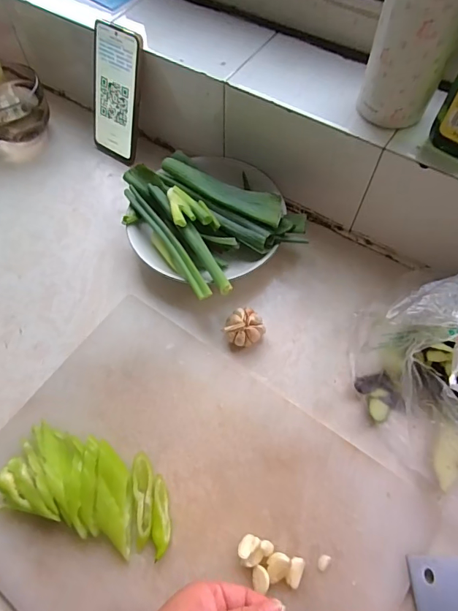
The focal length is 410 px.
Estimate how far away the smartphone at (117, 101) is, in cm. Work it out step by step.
Opposite edges: (118, 26), (116, 158)
Physical size parallel to the image plane ≈ 18.4 cm
Apparent size = √((118 - 116)² + (158 - 26)²) = 132 px
Distance from the camera = focal length · physical size / apparent size = 410 · 18.4 / 132 = 57.2 cm
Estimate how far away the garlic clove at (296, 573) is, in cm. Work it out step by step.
Opposite edges: (299, 557), (292, 588)
Physical size parallel to the image plane ≈ 2.9 cm
Apparent size = √((299 - 292)² + (588 - 557)²) = 32 px
Distance from the camera = focal length · physical size / apparent size = 410 · 2.9 / 32 = 37.2 cm
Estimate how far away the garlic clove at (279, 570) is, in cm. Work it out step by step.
Opposite edges: (275, 551), (275, 583)
Physical size parallel to the image plane ≈ 2.8 cm
Apparent size = 583 - 551 = 32 px
Distance from the camera = focal length · physical size / apparent size = 410 · 2.8 / 32 = 35.9 cm
